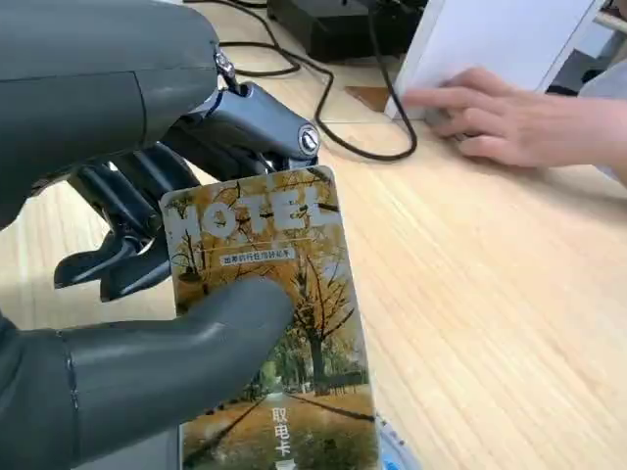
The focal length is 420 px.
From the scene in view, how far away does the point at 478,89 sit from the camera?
38.3 centimetres

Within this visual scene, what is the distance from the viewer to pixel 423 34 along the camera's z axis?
14.07 inches

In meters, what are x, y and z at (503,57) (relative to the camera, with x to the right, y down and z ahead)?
(0.173, -0.164, 0.398)

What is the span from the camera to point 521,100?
367mm

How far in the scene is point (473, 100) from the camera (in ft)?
1.216

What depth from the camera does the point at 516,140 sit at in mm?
364

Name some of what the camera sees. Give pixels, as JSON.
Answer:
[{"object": "autumn-print hotel card", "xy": [317, 338]}]

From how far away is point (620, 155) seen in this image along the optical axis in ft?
1.133

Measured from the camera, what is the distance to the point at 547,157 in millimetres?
360

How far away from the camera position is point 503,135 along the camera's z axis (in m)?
0.366
